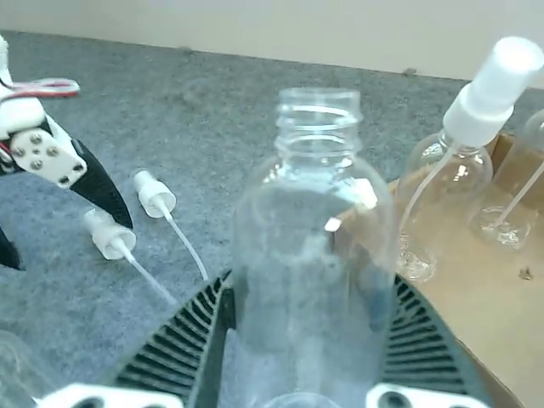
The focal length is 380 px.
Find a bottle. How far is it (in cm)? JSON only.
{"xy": [448, 170], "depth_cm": 18.1}
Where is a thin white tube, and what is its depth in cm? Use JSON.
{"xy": [503, 216], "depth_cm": 27.5}
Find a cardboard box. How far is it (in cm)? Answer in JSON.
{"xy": [490, 303], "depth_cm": 23.1}
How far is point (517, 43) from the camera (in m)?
0.14
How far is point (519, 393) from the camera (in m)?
0.20
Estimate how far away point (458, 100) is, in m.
0.16
